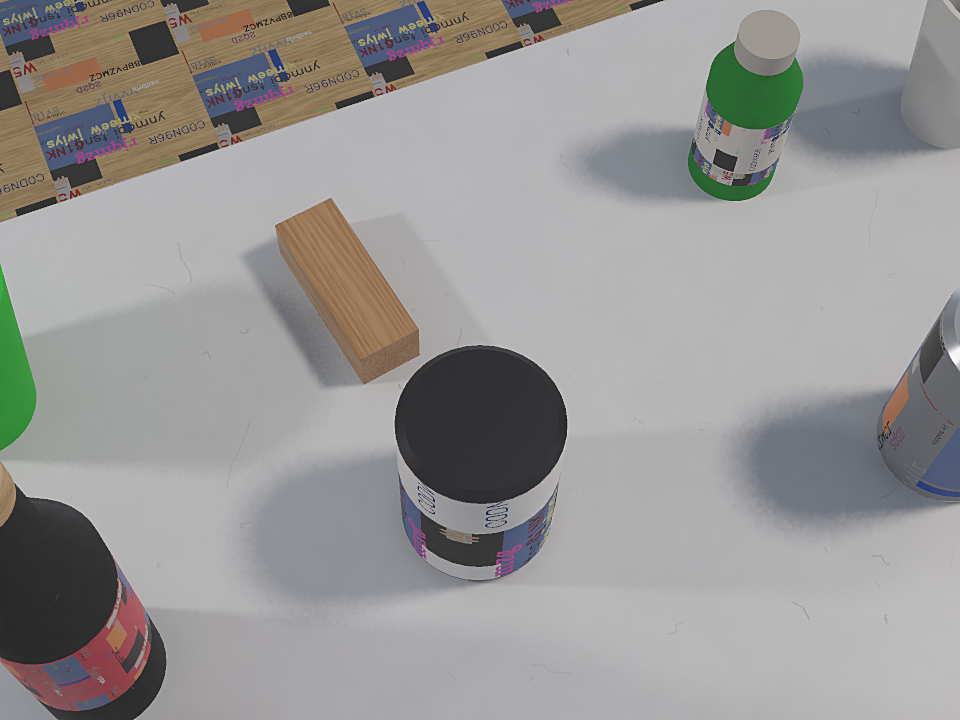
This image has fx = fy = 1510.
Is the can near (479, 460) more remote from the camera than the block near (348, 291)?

no

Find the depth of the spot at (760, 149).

around 30.8 in

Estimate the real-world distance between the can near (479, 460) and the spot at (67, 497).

around 9.0 in

